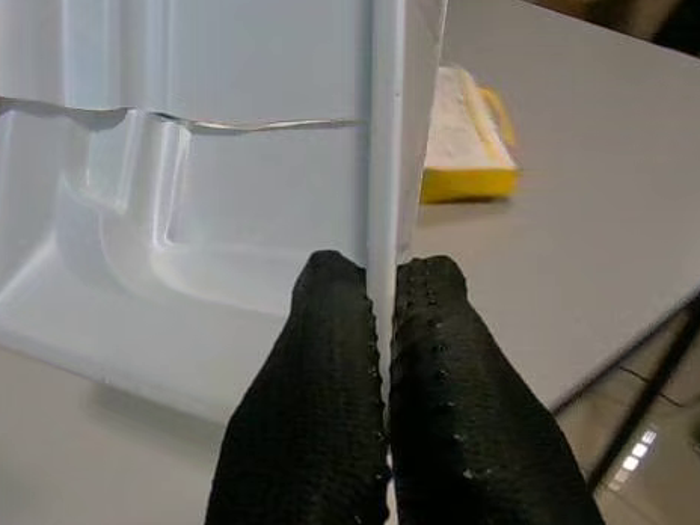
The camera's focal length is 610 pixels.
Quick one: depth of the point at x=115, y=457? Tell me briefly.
196 millimetres, roughly.
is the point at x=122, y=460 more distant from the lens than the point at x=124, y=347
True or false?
True
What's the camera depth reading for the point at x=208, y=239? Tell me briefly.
Around 153 millimetres.
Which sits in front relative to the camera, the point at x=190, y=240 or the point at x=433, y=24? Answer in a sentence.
The point at x=433, y=24 is nearer the lens.
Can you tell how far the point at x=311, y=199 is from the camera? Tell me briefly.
Depth: 142 millimetres.
